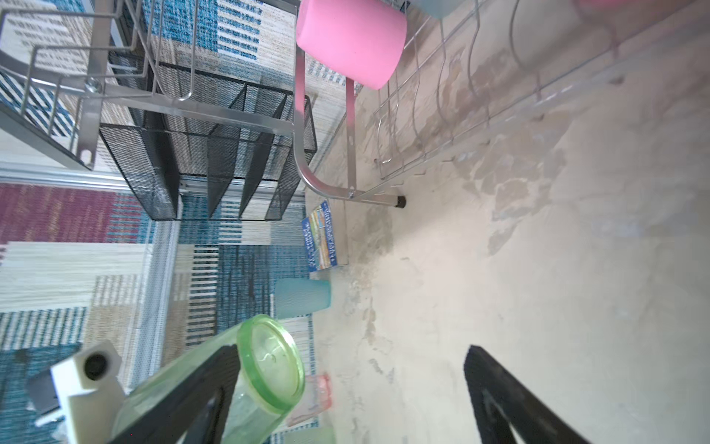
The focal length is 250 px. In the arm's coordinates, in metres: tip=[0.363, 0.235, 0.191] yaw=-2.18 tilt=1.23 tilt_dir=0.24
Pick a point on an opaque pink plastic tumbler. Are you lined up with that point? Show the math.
Opaque pink plastic tumbler: pixel (351, 33)
Where the gripper would land if it went straight down: (580, 321)
Gap right in the image: about -0.094 m
Gap up in the image: about 0.250 m
Image right, in the arm's axes = (cos(yaw), sin(yaw)) = (cos(-2.18), sin(-2.18)) = (-0.572, -0.820)
Image up, in the arm's axes = (-sin(yaw), cos(yaw)) = (0.820, -0.572)
Move = gap right * image right + gap up * image up = -0.094 * (-0.572, -0.820) + 0.250 * (0.820, -0.572) = (0.259, -0.066) m
New position = tip + move = (0.363, 0.235) + (0.259, -0.066) = (0.622, 0.169) m
Distance to move = sqrt(0.259^2 + (-0.066)^2) = 0.267 m
Lined up (within 0.02 m)? 0.267 >= 0.02, so no
